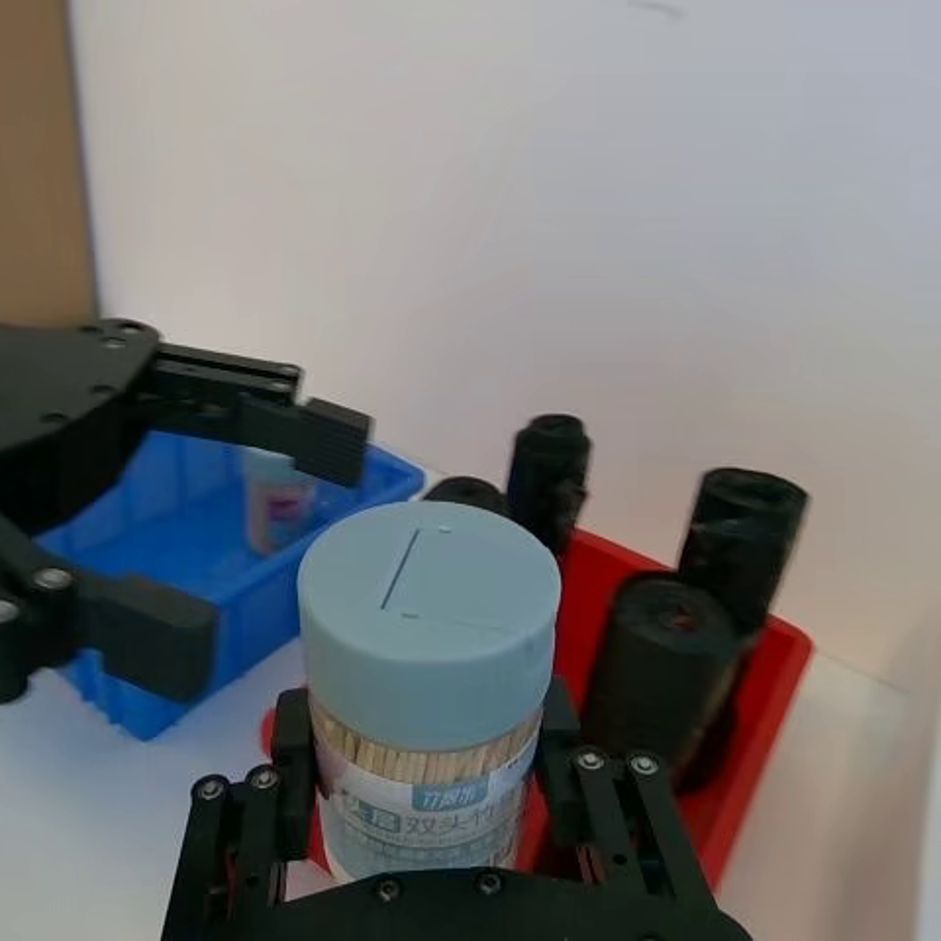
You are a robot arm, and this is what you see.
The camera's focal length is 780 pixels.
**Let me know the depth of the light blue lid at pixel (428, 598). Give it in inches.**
About 5.0 inches.

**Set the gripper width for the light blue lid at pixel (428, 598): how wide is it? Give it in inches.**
About 1.6 inches.

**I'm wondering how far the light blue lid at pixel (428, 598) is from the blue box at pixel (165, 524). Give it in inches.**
About 17.9 inches.

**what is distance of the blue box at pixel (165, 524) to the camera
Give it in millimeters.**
About 547 millimeters.

